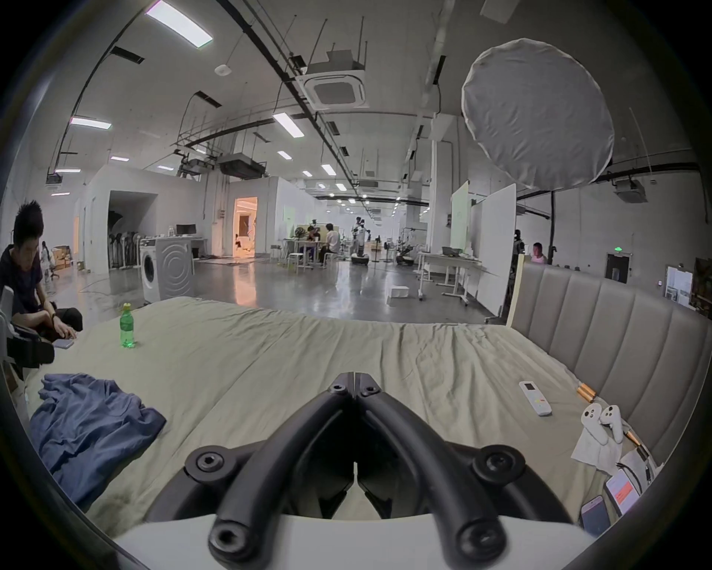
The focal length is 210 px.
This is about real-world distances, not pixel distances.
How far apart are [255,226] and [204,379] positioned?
24.361ft

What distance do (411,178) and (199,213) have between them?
784.5 centimetres

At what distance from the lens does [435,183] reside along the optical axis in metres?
5.291

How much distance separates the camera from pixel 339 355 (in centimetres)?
64.5

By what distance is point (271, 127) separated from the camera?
515.0cm

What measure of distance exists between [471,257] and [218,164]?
764.4 cm

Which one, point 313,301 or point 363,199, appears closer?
point 313,301

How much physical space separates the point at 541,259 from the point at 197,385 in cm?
454.4

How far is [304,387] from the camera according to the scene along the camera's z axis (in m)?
0.475

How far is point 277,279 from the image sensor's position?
4178 mm

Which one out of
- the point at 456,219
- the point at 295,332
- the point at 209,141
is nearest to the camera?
the point at 295,332

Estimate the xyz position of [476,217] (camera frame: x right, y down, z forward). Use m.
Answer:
(2.236, -1.261, 3.373)

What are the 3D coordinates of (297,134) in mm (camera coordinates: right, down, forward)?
(-1447, -3681, 4180)

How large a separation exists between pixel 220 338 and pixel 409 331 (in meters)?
0.748

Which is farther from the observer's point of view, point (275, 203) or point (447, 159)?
point (275, 203)

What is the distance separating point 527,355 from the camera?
606 mm

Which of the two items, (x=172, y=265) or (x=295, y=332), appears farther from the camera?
(x=172, y=265)

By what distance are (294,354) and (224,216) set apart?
8.143 meters

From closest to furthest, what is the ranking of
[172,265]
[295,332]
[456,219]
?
[295,332]
[172,265]
[456,219]

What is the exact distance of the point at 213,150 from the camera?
5.149 metres

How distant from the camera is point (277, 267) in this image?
17.900ft

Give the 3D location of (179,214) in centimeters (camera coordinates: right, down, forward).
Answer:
(-600.4, -240.9, 522.7)

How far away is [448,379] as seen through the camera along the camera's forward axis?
527 millimetres
